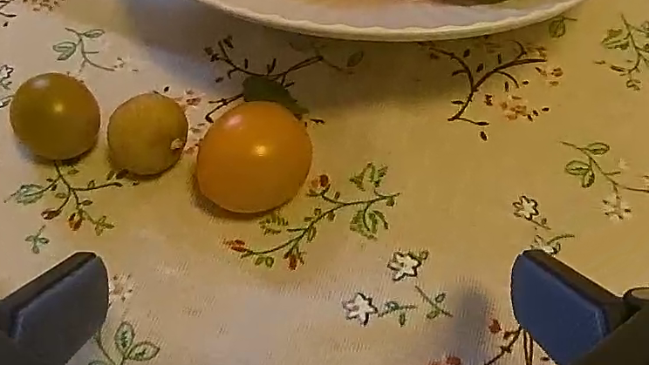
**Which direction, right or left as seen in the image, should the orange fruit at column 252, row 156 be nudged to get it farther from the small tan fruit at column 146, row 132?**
right

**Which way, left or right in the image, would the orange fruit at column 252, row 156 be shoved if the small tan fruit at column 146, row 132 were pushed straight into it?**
right

